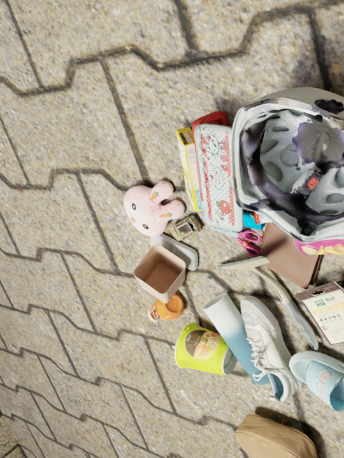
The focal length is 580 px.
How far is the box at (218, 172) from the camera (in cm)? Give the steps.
Endpoints: (210, 113), (225, 232)
True span ≈ 21.5 cm
Span in pixels = √((225 − 210)² + (232 − 113)²) = 120 px
Distance from the camera = focal length × true span ÷ span in pixels = 580 × 21.5 ÷ 120 = 103.9 cm
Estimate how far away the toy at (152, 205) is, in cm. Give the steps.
Endpoints: (133, 186), (161, 234)
True span ≈ 12.1 cm
Span in pixels = √((161 − 133)² + (234 − 186)²) = 56 px
Distance from the camera = focal length × true span ÷ span in pixels = 580 × 12.1 ÷ 56 = 125.3 cm
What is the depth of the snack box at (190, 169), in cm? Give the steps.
Endpoints: (183, 128), (197, 212)
True span ≈ 16.2 cm
Span in pixels = √((197 − 183)² + (212 − 128)²) = 85 px
Distance from the camera = focal length × true span ÷ span in pixels = 580 × 16.2 ÷ 85 = 110.5 cm
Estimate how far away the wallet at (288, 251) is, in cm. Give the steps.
Endpoints: (262, 240), (316, 277)
True span ≈ 12.3 cm
Span in pixels = √((316 − 262)² + (277 − 240)²) = 65 px
Distance from the camera = focal length × true span ÷ span in pixels = 580 × 12.3 ÷ 65 = 109.8 cm
